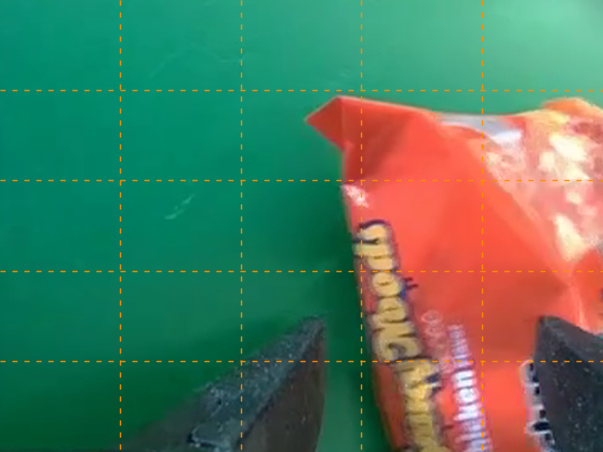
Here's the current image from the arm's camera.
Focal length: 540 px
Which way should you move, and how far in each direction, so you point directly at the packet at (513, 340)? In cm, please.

1.6 right; 0.0 down

